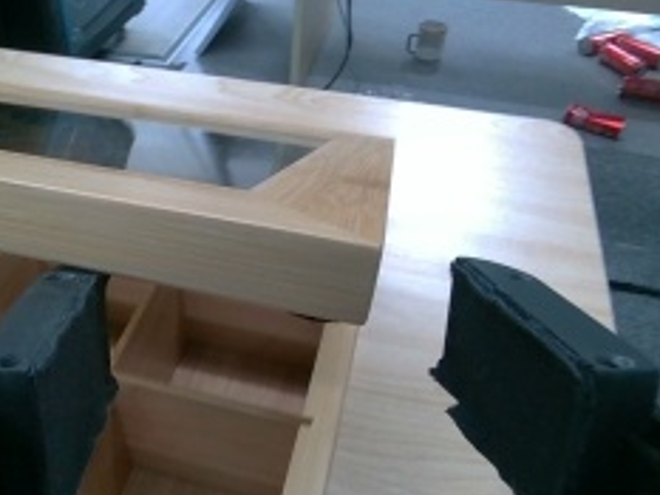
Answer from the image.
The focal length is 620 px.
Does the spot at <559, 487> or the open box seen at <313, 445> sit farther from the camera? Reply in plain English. I think the open box seen at <313, 445>.
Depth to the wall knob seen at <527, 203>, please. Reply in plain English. The camera can't see the wall knob from here.
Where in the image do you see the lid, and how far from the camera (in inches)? <55, 213>, 3.7 inches
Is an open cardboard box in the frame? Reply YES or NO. NO
